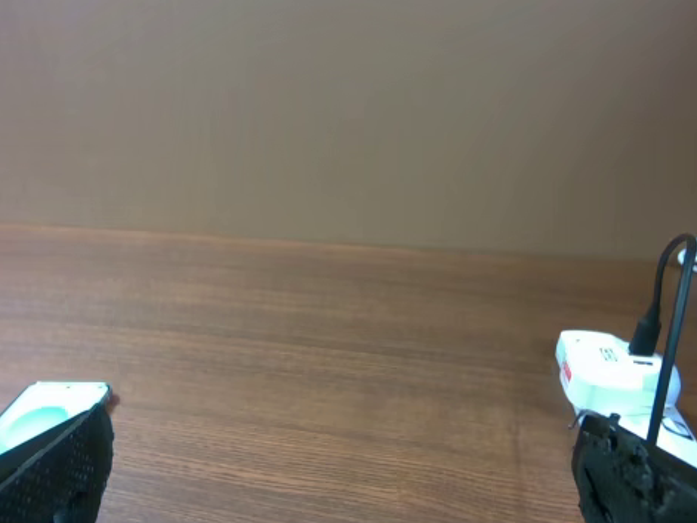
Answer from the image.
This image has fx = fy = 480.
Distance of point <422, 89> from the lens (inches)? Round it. 22 inches
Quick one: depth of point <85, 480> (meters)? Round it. 0.08 meters
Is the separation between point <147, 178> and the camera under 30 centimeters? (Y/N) N
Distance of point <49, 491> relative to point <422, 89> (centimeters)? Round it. 55 centimeters
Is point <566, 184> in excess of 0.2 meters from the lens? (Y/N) Y
